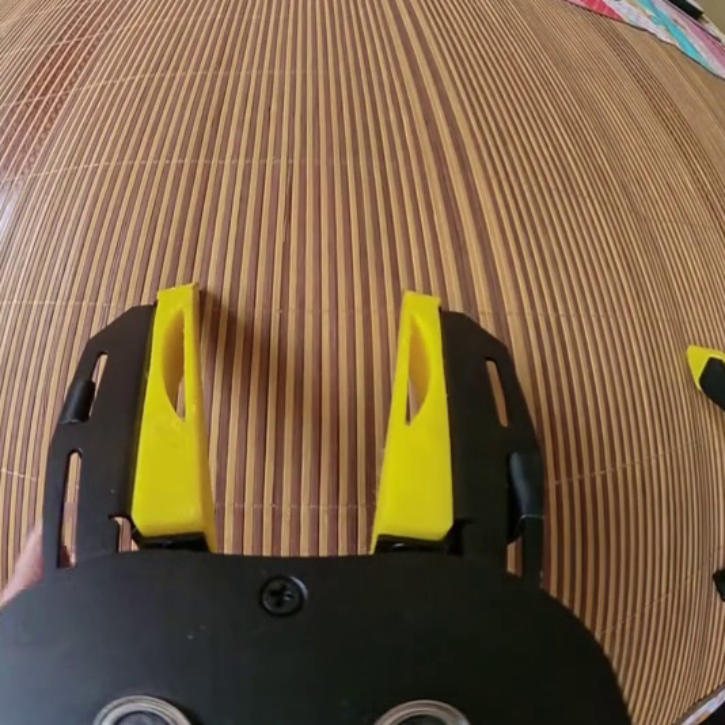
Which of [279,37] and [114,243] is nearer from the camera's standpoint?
[114,243]

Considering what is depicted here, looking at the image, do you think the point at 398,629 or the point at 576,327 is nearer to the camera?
the point at 398,629

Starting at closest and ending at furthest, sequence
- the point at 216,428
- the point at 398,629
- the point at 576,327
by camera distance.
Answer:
the point at 398,629, the point at 216,428, the point at 576,327

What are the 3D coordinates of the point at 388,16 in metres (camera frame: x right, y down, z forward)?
(0.036, -0.290, 0.243)

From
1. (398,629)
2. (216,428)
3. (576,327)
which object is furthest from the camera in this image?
(576,327)

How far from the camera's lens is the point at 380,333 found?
6.65 inches

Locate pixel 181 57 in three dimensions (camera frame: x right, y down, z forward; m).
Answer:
(-0.123, -0.214, 0.193)

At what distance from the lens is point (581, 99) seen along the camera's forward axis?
260 mm

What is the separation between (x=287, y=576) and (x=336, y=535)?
0.097 metres

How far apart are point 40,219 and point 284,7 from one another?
0.263 m

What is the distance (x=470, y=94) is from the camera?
0.746 feet

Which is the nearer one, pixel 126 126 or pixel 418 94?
pixel 126 126

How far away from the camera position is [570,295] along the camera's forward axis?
0.196 meters

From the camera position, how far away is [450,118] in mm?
215

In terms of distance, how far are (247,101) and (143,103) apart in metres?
0.070

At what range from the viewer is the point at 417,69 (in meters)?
0.225

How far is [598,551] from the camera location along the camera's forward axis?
0.162m

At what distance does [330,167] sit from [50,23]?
1.142ft

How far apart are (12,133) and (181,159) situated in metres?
0.146

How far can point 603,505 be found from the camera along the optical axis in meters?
0.168

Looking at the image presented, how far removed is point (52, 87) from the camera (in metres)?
0.169

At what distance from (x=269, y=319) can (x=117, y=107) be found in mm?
182

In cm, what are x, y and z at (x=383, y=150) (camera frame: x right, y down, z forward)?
(1.5, -11.9, 19.7)
